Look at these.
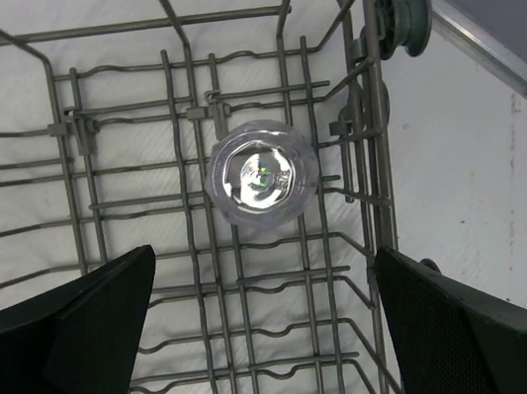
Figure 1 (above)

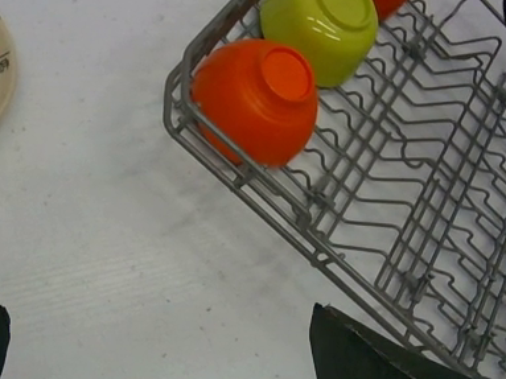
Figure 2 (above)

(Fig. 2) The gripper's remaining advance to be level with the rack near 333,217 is 24.8 centimetres.
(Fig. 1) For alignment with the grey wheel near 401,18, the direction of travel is right.
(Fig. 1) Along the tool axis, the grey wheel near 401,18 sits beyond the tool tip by 7.5 centimetres.
